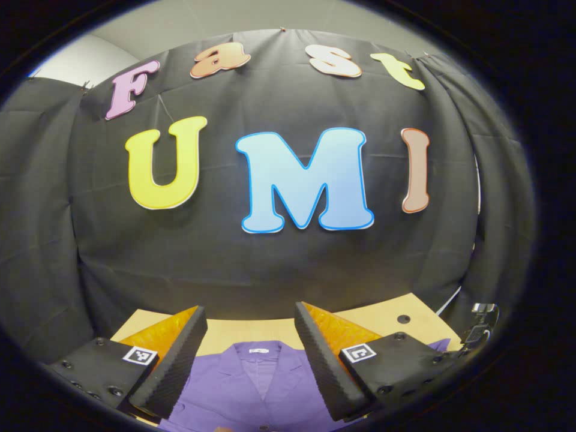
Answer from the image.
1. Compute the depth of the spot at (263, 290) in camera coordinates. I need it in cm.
Around 54.7 cm.
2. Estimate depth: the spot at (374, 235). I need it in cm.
Around 53.0 cm.
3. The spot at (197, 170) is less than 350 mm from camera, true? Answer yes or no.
No.
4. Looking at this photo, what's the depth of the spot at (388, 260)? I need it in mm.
Around 557 mm.
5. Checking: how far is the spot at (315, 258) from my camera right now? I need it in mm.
Around 535 mm.
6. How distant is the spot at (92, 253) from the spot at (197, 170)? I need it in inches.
Around 27.1 in.
